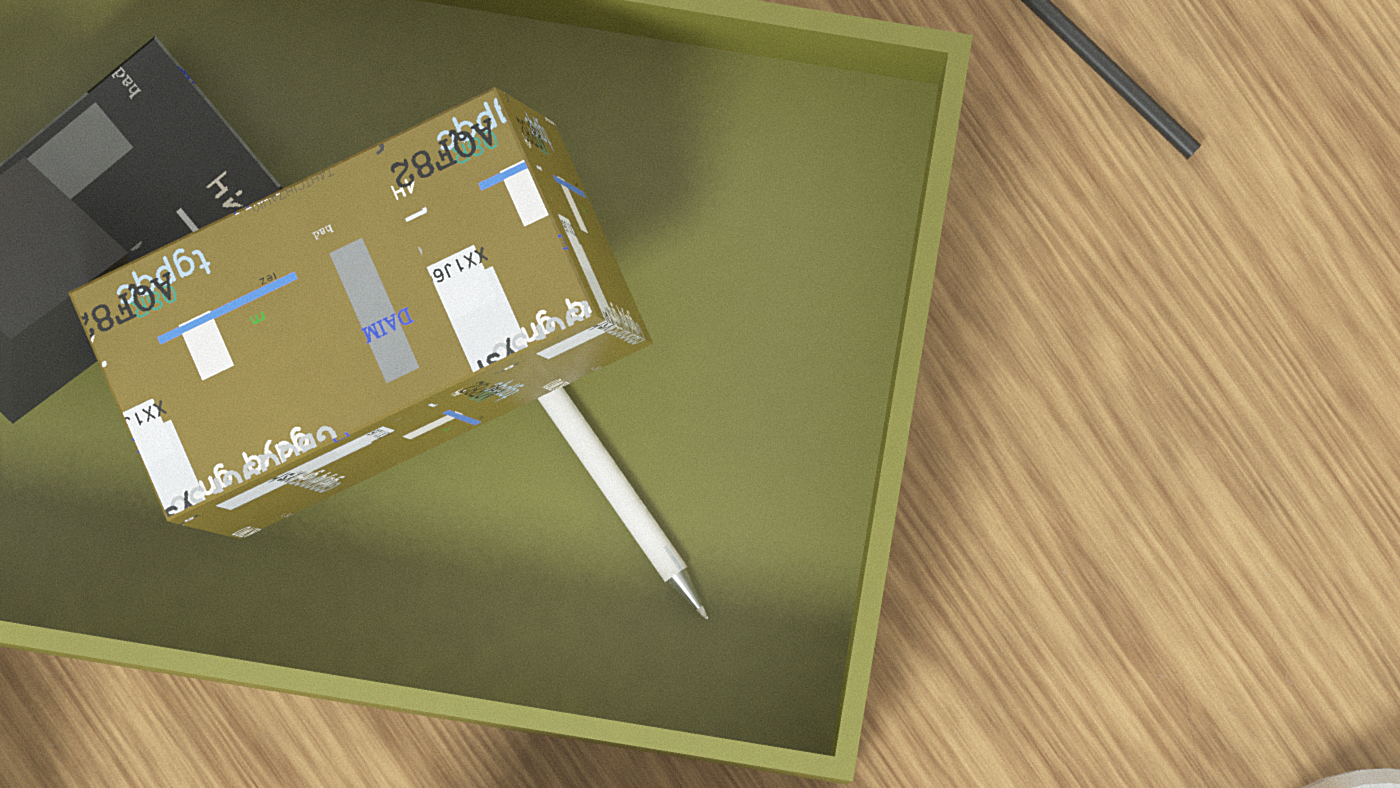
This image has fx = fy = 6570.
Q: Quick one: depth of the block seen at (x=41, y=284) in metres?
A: 1.72
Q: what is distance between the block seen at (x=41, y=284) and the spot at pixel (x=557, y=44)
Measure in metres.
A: 0.17
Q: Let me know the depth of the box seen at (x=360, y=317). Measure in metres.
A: 1.69
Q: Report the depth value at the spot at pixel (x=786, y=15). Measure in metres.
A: 1.74
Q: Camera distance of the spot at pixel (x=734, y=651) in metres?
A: 1.80
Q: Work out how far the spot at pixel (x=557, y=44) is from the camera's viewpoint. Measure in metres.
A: 1.81
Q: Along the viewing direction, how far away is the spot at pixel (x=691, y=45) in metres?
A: 1.81
